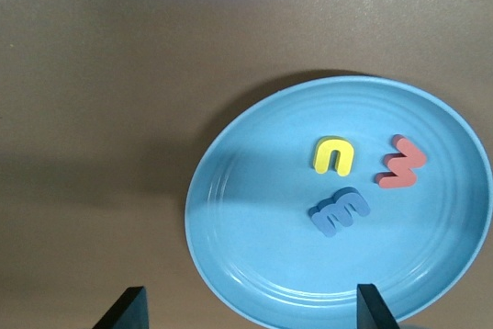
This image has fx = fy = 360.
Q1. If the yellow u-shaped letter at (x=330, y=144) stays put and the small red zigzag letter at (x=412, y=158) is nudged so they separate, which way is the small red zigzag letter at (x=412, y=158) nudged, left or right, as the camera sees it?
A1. right

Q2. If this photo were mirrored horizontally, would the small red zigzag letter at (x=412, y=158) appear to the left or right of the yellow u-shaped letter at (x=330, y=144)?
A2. left

